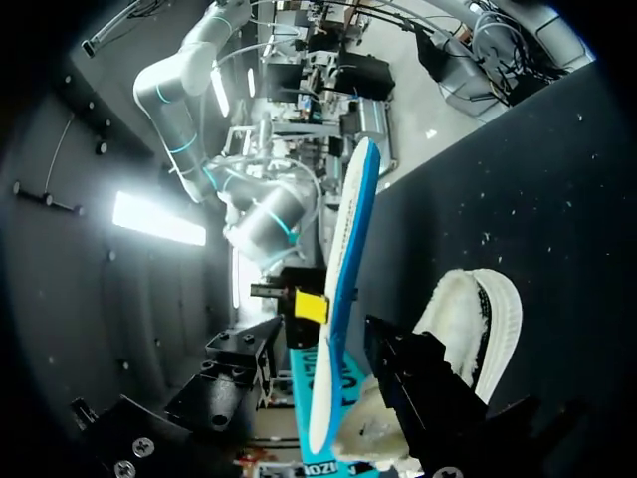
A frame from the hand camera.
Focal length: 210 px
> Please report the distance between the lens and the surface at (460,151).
Looks like 170mm.
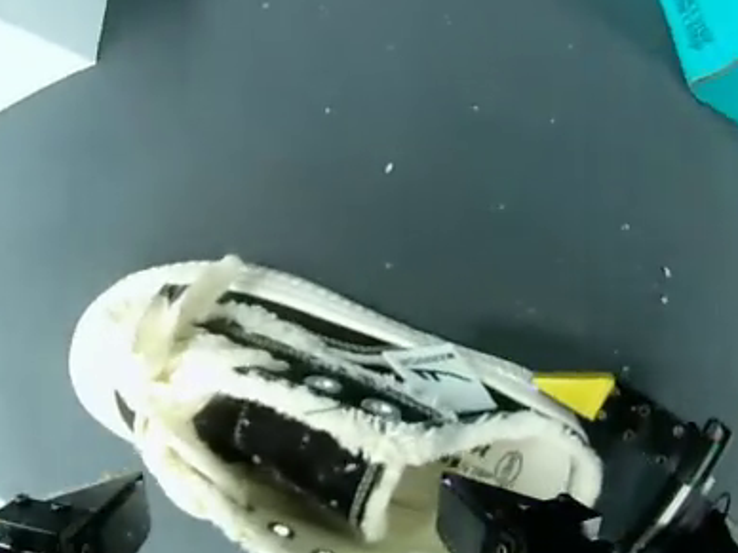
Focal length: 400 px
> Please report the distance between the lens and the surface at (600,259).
Looks like 183mm.
